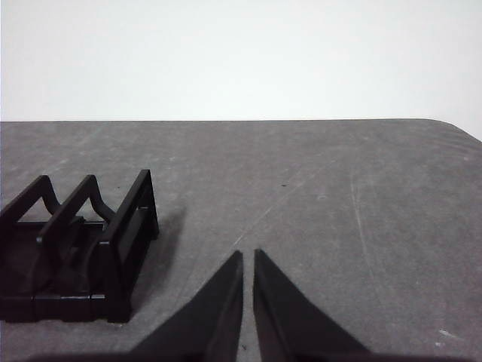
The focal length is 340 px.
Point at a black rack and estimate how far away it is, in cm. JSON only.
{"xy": [69, 268], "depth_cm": 27.1}
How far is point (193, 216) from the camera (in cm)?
39.9
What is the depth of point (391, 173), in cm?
50.5
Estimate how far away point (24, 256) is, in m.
0.33
